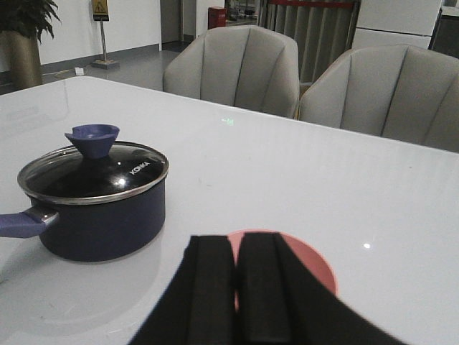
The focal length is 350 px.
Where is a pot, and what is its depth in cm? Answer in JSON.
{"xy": [95, 190], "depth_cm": 38.1}
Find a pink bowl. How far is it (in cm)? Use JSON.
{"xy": [311, 259], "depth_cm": 38.4}
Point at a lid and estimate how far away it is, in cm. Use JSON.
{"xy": [67, 177], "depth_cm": 39.6}
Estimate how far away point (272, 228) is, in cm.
50.2
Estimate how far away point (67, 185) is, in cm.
38.5
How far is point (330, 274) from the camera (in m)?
0.366
